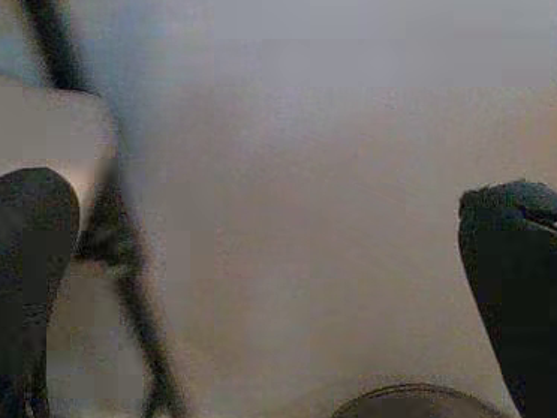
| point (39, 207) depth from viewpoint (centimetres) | 8 |
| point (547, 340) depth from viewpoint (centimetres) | 8 |
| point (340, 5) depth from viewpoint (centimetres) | 39 |
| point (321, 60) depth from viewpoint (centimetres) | 43 |
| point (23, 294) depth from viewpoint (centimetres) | 7 |
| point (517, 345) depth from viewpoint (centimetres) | 9 |
